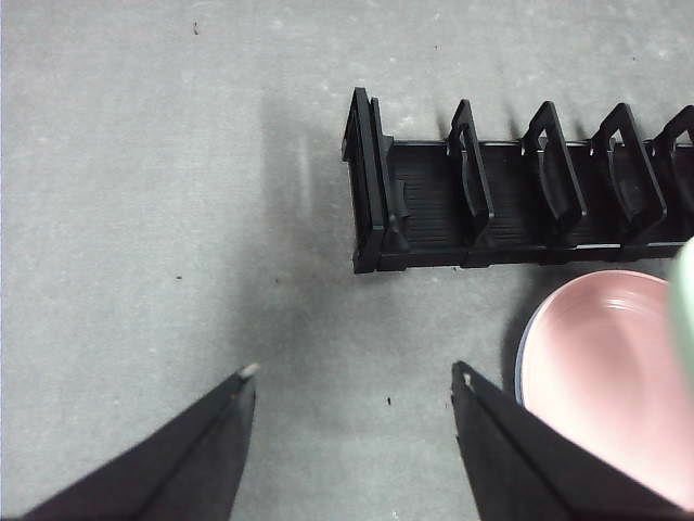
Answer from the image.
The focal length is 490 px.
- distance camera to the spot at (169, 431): 3.5 inches
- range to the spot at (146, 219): 15.3 inches
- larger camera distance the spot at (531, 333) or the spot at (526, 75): the spot at (526, 75)
